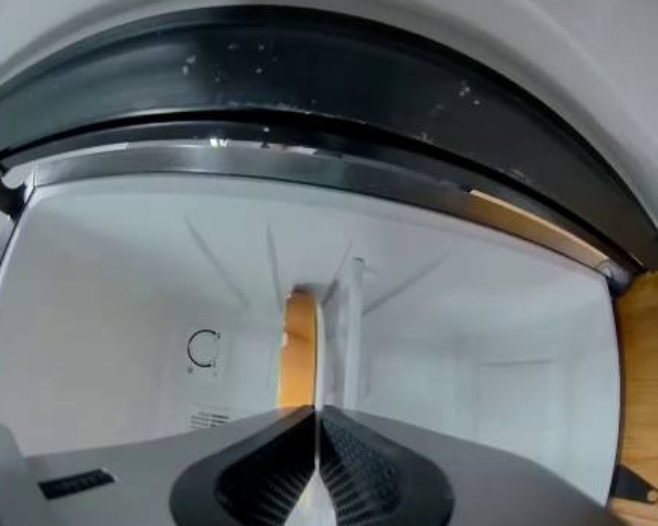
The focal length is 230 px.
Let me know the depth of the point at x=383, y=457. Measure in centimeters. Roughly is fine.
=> 6 centimeters
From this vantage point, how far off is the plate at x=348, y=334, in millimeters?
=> 111 millimeters
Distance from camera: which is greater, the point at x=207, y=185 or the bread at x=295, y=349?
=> the bread at x=295, y=349
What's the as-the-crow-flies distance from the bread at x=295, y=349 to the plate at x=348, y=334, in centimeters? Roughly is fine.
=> 3 centimeters
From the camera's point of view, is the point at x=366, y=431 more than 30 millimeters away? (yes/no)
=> yes
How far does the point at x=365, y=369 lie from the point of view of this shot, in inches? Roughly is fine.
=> 10 inches
